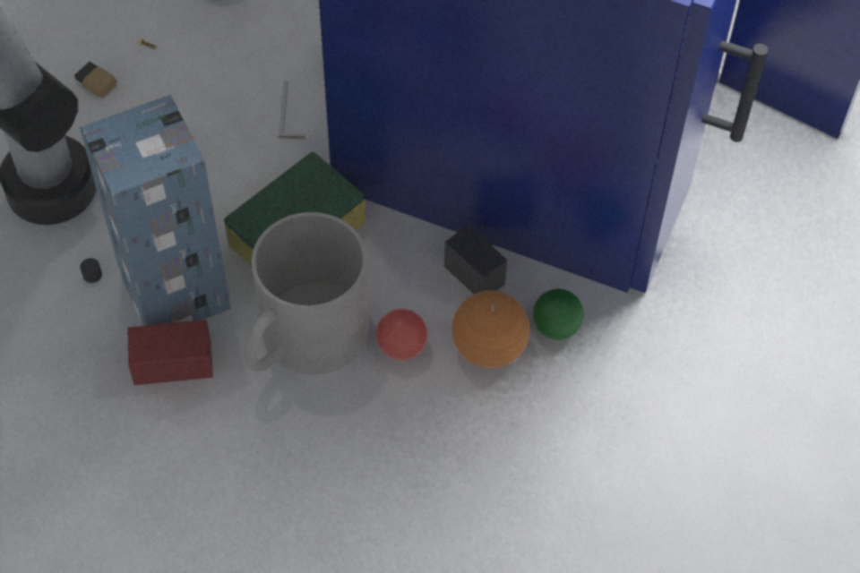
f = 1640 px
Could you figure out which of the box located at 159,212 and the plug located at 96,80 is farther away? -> the plug
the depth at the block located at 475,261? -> about 1.37 m
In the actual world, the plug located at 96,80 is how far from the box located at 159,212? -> about 0.31 m
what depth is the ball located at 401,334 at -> about 1.33 m
